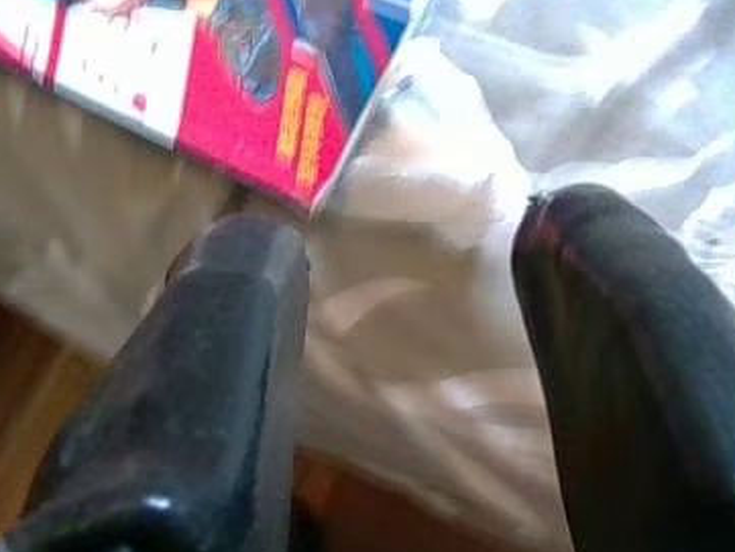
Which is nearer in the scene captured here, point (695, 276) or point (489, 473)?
point (695, 276)

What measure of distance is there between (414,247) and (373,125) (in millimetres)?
42

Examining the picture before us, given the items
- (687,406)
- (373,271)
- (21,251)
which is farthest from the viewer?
(21,251)

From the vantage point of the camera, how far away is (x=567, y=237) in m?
0.085

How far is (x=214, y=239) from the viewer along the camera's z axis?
3.29 inches

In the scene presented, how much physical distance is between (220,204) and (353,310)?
2.25 inches

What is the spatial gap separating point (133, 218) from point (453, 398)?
128mm

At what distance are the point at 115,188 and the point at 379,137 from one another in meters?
0.095

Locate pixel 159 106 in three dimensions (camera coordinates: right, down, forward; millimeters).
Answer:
(-68, -55, 276)

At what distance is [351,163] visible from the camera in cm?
26.9

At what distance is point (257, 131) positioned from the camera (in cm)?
27.3

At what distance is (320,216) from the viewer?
0.274 m

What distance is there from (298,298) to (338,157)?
7.44 inches

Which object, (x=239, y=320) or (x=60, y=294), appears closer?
(x=239, y=320)

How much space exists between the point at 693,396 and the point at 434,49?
233 millimetres

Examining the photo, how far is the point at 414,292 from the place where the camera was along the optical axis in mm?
275

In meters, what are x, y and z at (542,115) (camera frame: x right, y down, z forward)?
(0.059, -0.054, 0.279)

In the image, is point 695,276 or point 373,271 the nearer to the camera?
point 695,276

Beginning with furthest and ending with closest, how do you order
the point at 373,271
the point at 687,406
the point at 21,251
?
the point at 21,251, the point at 373,271, the point at 687,406

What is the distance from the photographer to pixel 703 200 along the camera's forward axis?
278 mm

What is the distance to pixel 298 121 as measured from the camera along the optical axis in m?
0.273

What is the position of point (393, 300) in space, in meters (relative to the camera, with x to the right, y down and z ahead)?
(0.009, 0.009, 0.277)

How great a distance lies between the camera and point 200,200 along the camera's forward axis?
283 mm
